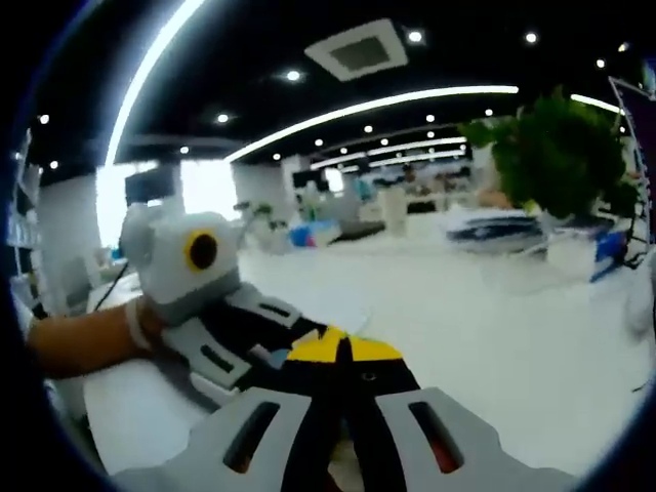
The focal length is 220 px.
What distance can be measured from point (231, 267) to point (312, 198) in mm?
992

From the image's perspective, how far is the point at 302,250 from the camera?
590mm

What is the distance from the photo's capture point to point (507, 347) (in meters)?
0.112

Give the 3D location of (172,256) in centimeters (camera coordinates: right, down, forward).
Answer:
(-9.4, 1.0, 9.5)

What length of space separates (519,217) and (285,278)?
549 mm

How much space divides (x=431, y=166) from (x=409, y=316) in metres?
5.508

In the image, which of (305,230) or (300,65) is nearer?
(305,230)

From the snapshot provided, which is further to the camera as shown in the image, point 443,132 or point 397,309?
point 443,132

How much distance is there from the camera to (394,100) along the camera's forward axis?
10.562 ft

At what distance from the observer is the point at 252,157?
5.158 m

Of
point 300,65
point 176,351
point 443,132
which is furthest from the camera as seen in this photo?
point 443,132

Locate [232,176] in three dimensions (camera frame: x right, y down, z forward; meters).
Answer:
(-2.690, -1.537, 4.793)

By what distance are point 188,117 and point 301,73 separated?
2.089 m

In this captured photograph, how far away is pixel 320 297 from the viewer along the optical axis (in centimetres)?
27.7

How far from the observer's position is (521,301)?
158 mm

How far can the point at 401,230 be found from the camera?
0.587 m

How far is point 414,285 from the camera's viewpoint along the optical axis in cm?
26.5

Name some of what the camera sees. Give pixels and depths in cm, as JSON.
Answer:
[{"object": "white tabletop", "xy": [492, 338], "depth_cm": 12.9}]
